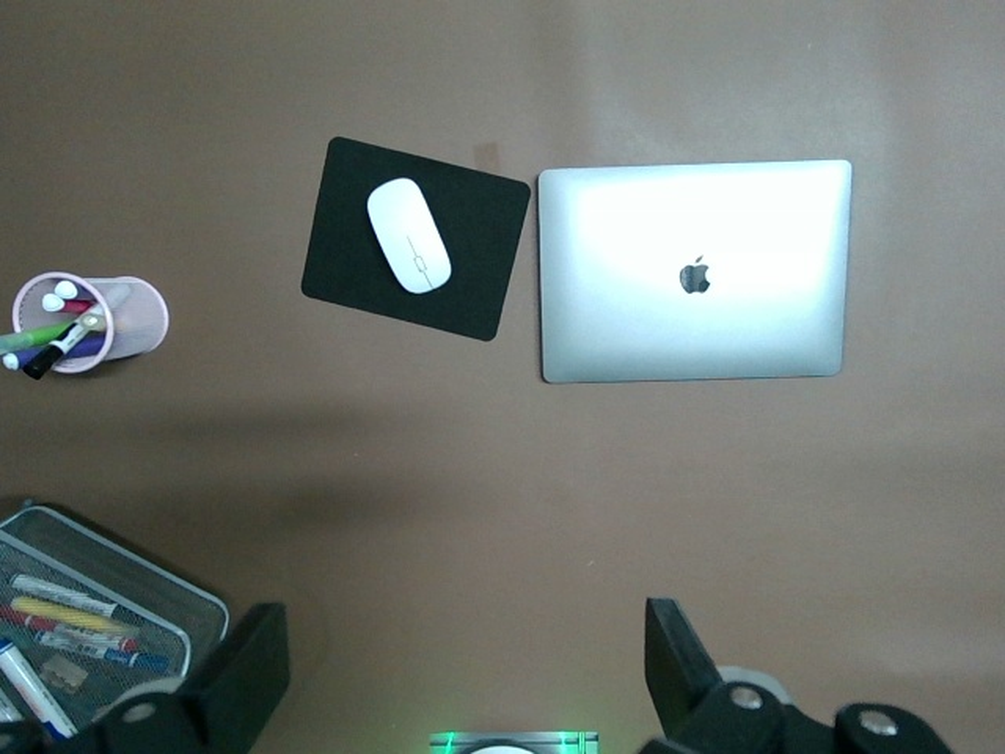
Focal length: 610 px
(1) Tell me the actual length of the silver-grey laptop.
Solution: 30.1 centimetres
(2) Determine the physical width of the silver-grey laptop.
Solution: 20.8 centimetres
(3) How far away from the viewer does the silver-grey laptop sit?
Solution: 60.2 centimetres
